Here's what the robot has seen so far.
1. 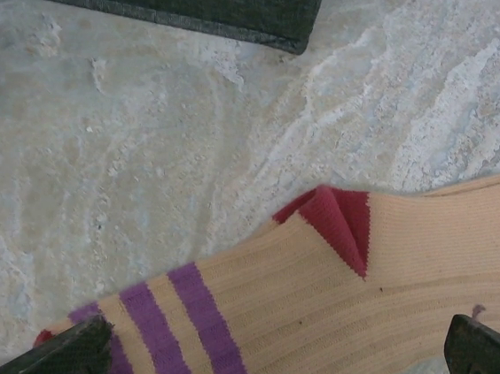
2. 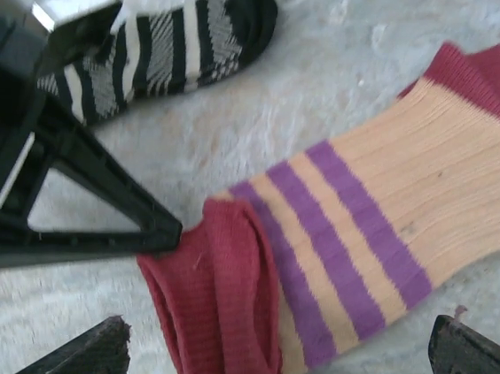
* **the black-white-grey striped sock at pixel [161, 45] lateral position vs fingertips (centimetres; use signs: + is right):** -8.3
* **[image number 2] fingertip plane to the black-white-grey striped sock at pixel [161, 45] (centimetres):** 20.1
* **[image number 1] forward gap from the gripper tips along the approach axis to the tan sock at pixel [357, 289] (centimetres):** 5.8
